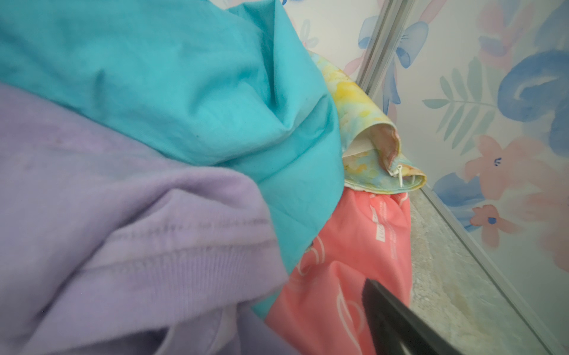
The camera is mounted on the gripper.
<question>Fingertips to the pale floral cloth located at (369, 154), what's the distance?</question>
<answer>14.9cm.</answer>
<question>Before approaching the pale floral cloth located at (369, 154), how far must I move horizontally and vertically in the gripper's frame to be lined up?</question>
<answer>Right: 9.5cm / up: 2.2cm.</answer>
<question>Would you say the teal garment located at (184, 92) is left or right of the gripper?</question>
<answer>Left.</answer>
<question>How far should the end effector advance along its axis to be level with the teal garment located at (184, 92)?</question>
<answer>2.9cm.</answer>
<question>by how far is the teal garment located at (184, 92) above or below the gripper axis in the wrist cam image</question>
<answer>Up: 8.0cm.</answer>
